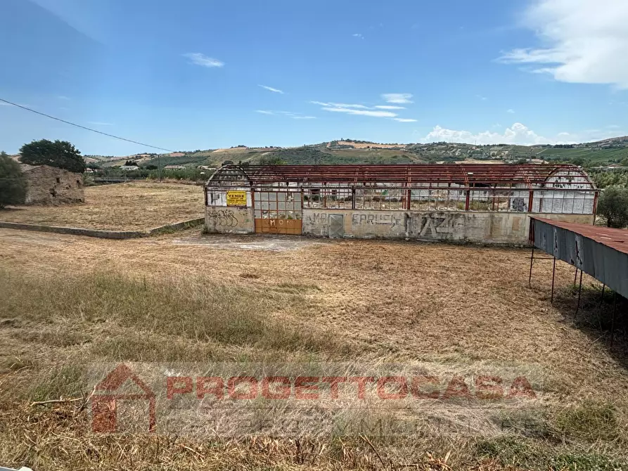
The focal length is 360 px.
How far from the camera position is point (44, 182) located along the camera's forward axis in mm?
28500

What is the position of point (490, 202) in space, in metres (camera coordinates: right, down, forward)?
(10.87, -2.01, 22.44)

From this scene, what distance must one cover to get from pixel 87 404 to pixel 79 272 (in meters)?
8.86

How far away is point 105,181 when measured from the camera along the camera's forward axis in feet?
182

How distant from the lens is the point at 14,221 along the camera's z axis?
22703 mm

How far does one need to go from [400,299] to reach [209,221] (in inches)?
581

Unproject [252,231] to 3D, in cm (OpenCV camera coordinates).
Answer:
(-370, -23, 2203)

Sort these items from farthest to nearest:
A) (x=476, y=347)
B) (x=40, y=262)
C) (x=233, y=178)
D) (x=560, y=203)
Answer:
(x=233, y=178)
(x=560, y=203)
(x=40, y=262)
(x=476, y=347)

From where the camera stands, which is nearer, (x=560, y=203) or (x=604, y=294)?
(x=604, y=294)

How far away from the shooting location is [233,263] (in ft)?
49.4

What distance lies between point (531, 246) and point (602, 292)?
9071mm

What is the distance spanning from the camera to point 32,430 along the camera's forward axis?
4387 mm

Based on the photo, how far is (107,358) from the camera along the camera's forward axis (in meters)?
6.53

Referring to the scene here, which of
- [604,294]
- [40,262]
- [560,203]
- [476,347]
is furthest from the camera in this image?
[560,203]

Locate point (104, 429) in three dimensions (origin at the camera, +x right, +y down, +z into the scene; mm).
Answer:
(-2637, 2438, 4586)

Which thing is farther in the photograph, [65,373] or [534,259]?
[534,259]

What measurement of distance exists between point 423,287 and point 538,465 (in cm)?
798

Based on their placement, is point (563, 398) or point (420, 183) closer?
point (563, 398)

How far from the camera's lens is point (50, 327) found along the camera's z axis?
7.93m

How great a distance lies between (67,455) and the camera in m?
4.02

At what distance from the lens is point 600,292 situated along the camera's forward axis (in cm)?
1148

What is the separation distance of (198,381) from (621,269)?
791cm

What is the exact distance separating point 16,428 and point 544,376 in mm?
8089
